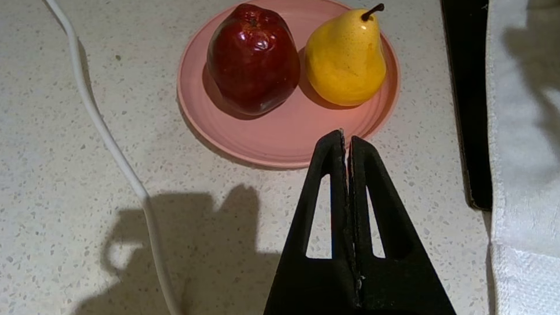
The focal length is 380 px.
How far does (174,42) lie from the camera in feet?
1.270

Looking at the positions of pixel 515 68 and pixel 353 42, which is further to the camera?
pixel 515 68

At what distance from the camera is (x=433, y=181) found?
311 millimetres

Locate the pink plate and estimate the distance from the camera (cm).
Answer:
(282, 139), 32.6 cm

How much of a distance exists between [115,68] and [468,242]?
34.9 cm

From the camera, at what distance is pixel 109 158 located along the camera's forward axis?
1.062 ft

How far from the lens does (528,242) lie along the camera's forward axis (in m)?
0.276

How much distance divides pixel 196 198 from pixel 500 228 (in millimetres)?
239

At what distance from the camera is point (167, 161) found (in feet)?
1.056

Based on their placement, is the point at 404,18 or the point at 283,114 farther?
the point at 404,18

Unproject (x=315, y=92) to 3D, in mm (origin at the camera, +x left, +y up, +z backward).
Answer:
(-33, 59, -347)

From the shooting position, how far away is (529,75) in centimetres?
35.4

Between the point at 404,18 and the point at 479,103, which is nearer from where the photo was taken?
the point at 479,103

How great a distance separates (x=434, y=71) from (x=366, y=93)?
10.5 cm

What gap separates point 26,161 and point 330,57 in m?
0.262

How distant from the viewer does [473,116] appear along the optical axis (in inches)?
13.29

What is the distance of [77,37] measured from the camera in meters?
0.390

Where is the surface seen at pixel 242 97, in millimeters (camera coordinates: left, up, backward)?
(29, 46, -297)
